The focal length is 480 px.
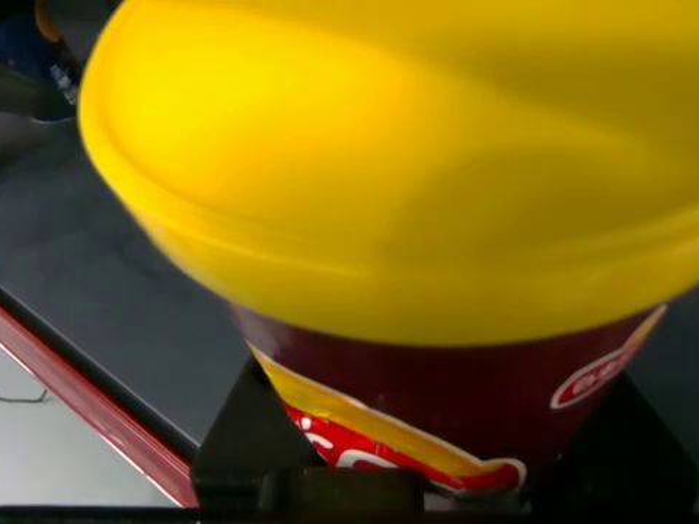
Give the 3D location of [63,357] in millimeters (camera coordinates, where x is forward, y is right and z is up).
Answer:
(326, -188, -63)

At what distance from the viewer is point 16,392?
4.162 feet

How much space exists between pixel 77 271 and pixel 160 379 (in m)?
0.12

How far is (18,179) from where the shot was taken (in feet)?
1.36

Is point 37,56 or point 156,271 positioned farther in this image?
point 37,56

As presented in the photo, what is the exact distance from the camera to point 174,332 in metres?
0.31

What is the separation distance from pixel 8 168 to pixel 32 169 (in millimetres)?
25

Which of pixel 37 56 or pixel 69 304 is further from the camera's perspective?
pixel 37 56

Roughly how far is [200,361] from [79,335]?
86 mm

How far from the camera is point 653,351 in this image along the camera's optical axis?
257 mm

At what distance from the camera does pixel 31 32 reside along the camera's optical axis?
0.42 metres

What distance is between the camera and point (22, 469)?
1160mm

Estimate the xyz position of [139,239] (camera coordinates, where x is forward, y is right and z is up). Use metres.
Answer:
(0.360, -0.154, 0.016)

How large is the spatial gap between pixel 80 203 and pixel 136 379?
17.4 cm

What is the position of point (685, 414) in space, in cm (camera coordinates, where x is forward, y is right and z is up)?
(23.4, 17.2, -7.8)

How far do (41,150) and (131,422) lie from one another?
0.29m

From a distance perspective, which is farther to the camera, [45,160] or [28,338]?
[45,160]

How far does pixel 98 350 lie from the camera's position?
30.7 centimetres

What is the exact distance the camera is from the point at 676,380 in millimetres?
245

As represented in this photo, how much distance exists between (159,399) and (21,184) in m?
0.25

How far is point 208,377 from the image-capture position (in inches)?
11.25
